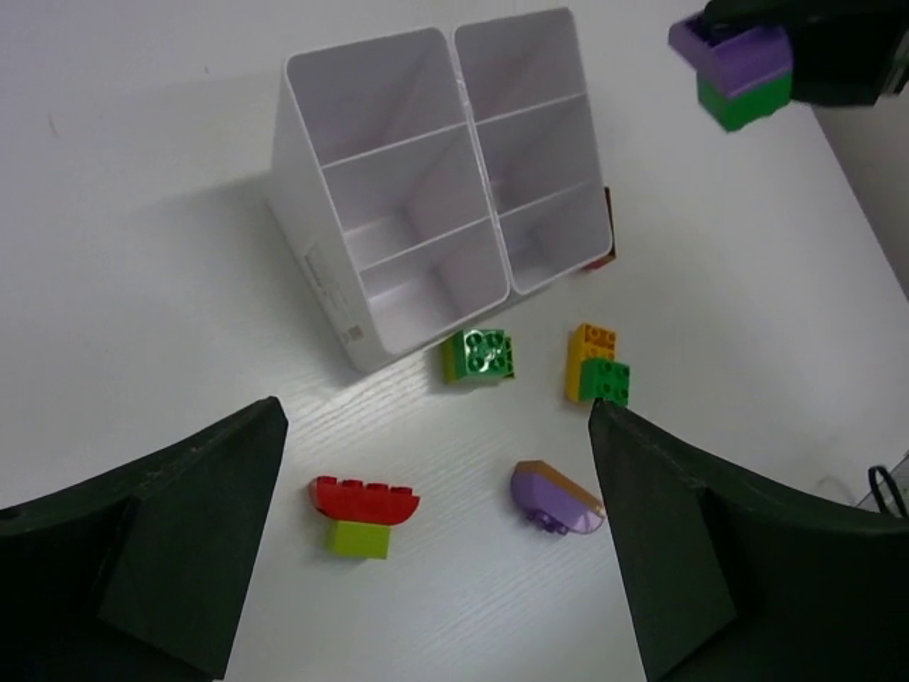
from the fingertips, is the green square brick located at (604, 377) under 60 cm away
Write 1 for yes and 0 for no.
1
